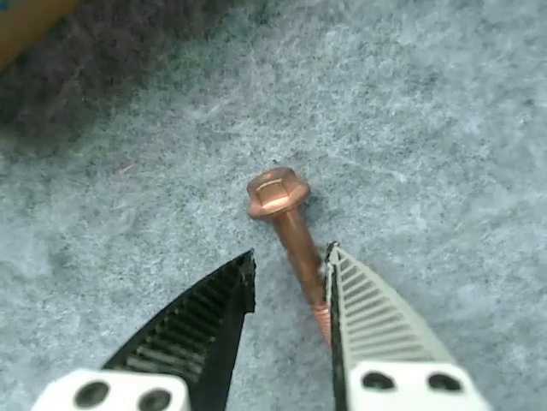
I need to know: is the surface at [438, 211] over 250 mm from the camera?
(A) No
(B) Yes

A

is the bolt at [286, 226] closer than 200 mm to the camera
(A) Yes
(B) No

A

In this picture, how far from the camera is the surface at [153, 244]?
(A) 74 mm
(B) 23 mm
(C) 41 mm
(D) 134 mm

D

